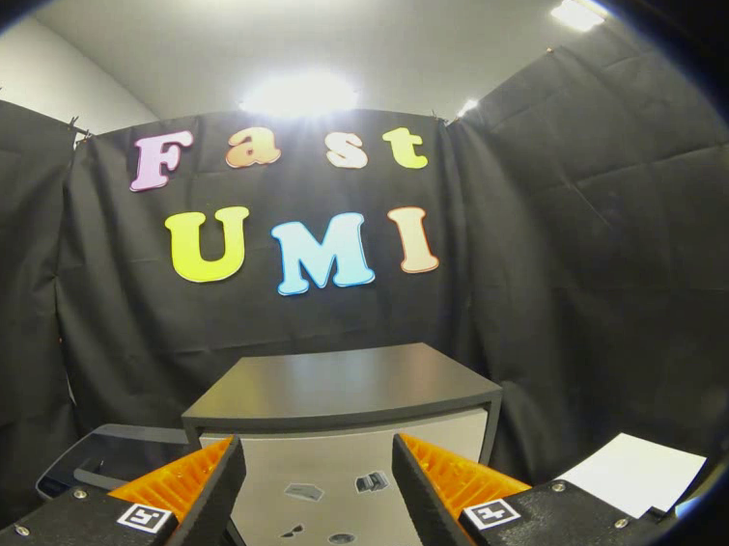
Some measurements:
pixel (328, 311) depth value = 111.3 cm
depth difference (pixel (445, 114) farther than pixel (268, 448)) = 117.0 cm
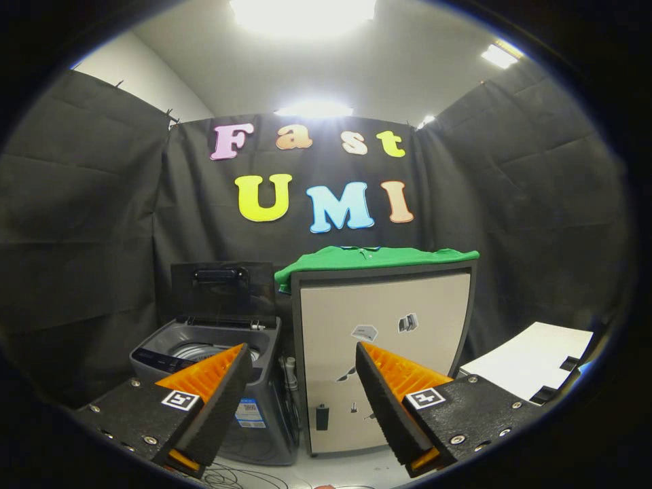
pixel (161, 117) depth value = 93.3 cm
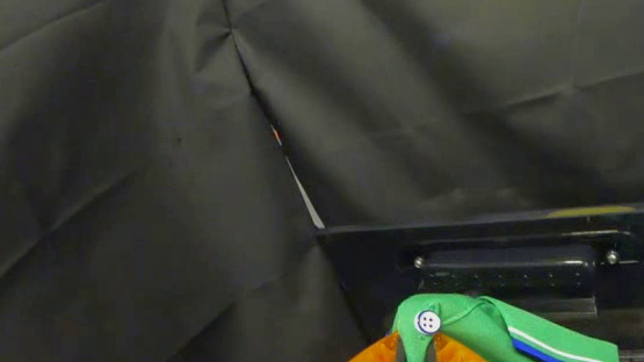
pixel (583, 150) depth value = 58.6 cm
